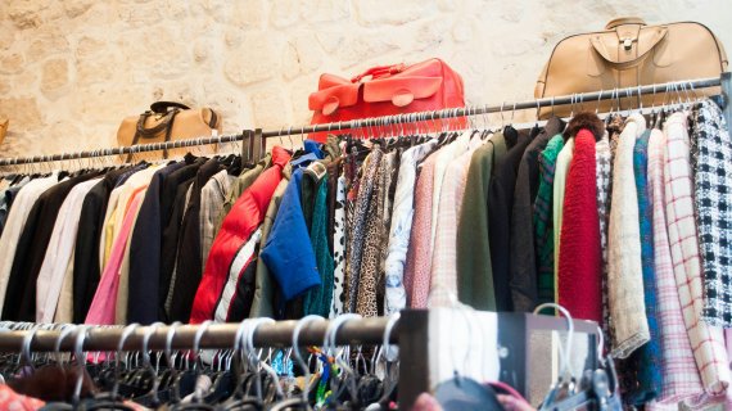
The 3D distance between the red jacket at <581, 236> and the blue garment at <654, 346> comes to 0.31 m.
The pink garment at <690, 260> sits 2.66 m from the camera.
